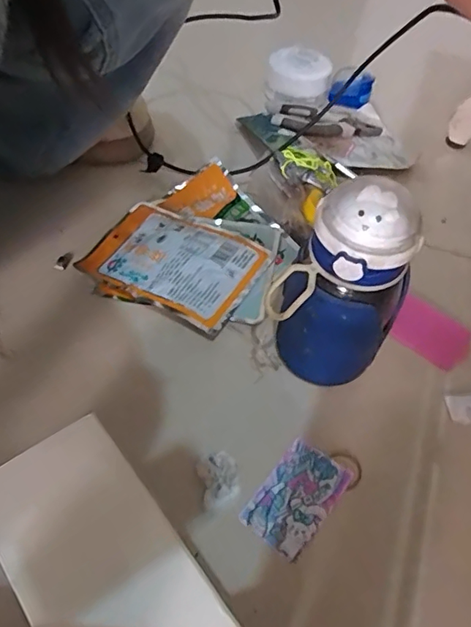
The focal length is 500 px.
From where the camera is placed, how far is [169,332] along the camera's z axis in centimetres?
48.6

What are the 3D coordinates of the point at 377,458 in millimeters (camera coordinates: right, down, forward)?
(120, 123, 426)

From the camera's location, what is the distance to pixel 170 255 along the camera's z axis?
1.674ft

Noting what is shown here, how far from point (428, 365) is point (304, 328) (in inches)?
6.29

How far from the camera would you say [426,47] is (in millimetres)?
737

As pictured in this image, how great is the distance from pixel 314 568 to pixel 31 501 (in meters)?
0.209

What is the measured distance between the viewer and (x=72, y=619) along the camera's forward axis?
25.1cm

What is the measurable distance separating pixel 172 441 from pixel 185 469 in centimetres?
2.8

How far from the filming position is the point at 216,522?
377 millimetres

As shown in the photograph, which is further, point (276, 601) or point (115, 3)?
point (276, 601)

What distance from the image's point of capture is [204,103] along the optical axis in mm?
721

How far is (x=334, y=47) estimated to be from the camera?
70.8 centimetres

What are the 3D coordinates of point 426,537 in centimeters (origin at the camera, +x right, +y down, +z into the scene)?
(14.7, 17.3, 38.9)

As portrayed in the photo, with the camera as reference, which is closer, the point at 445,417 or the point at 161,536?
the point at 161,536

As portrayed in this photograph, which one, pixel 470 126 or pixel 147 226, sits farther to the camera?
pixel 470 126

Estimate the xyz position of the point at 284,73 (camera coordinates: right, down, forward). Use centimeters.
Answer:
(7.0, -33.9, 71.2)

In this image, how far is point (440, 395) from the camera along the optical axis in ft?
1.516

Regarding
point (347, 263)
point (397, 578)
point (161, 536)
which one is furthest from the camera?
point (397, 578)

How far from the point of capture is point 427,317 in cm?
51.5

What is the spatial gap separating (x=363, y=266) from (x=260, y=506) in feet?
0.655

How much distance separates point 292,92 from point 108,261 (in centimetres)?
39.3

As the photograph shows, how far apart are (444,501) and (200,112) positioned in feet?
1.896

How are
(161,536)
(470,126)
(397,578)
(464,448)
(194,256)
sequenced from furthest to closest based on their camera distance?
(470,126) → (194,256) → (464,448) → (397,578) → (161,536)
